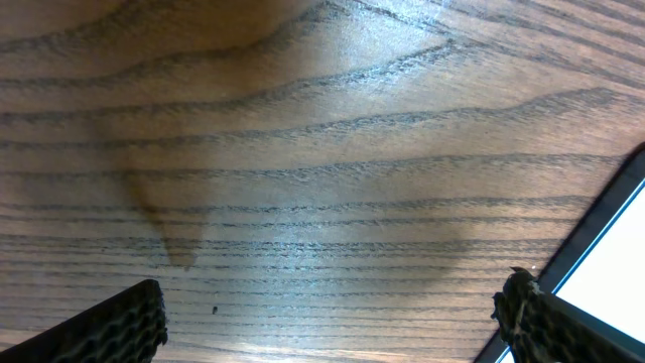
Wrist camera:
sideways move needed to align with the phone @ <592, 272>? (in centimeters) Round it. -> Right by 10 cm.
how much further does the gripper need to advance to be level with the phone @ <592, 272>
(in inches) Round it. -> 1 in.
